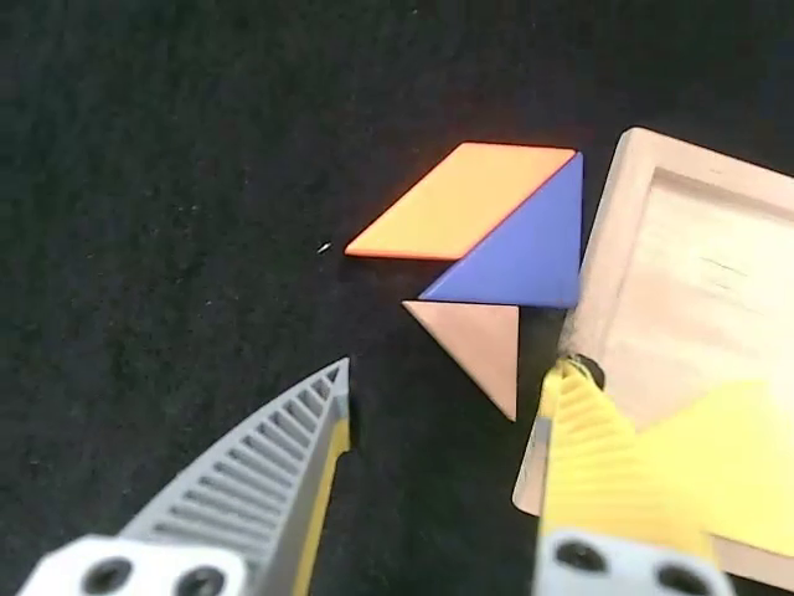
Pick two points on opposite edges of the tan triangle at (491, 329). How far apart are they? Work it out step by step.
Physical size ≈ 2.3 cm
Edge pixels: (456, 363), (516, 307)
Size in pixels = √((516 - 456)² + (363 - 307)²) = 82 px
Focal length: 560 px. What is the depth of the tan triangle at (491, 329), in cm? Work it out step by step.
Depth = focal length × physical size / size in pixels = 560 × 2.3 / 82 = 15.7 cm
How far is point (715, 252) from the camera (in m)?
0.173
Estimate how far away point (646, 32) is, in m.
0.174
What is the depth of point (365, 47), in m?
0.171
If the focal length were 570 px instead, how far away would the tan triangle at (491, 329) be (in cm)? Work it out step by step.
Depth = focal length × physical size / size in pixels = 570 × 2.3 / 82 = 16.0 cm
